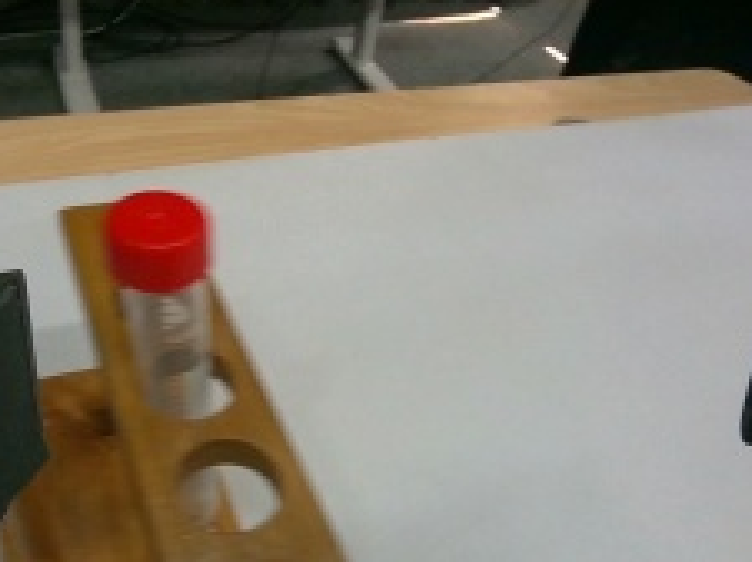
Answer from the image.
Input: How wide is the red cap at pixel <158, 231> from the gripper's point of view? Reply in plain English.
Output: About 1.9 cm, judging by the image.
